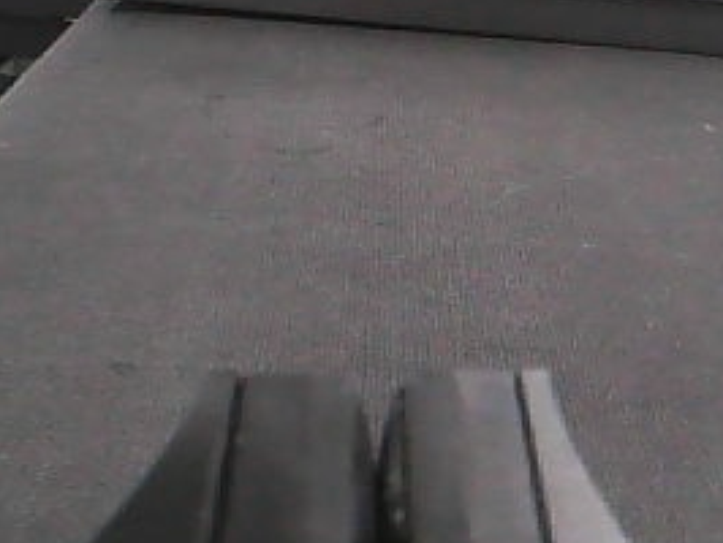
Tell me the distance between the spot near [602, 221] and the spot at pixel [515, 519]. (Unit: centimetres)
56

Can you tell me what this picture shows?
It shows two dark gripper fingers in front of a mostly bare, flat grey surface with a few small marks and specks, and a dark raised edge along the top.

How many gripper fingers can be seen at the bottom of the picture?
Two gripper fingers can be seen at the bottom.

Is the spot at pixel [629, 202] in excess of 140 centimetres from the lens?
no

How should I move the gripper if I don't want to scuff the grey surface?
Keep the fingertips slightly raised and move slowly, so they don't drag across the surface.

Which of the spot at pixel [515, 519] and the spot near [602, 221] is the camera farther from?
spot near [602, 221]

